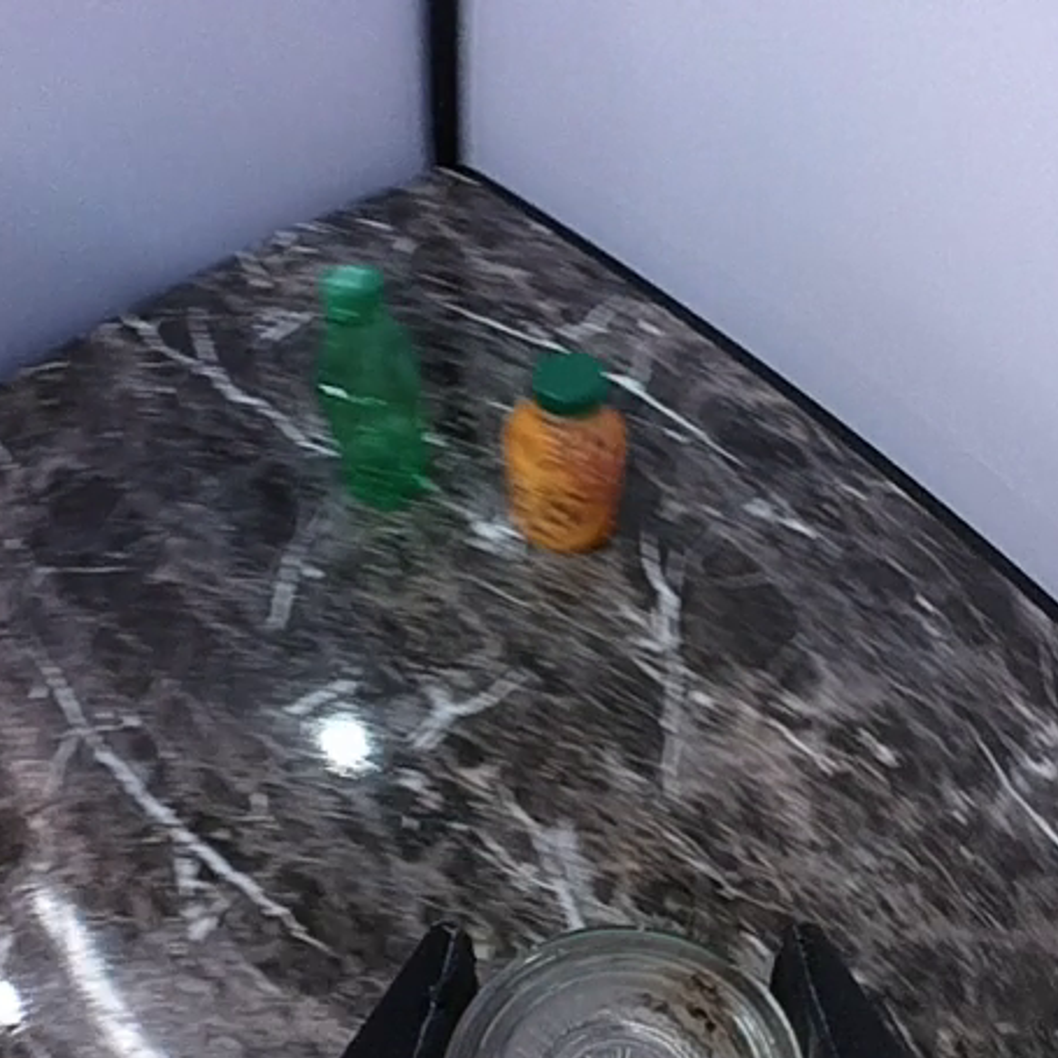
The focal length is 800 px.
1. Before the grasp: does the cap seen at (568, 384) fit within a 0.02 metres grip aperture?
No
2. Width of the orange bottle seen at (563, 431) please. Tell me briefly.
I'd put it at 0.06 metres.
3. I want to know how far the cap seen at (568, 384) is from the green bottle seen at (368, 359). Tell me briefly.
I get 0.10 metres.
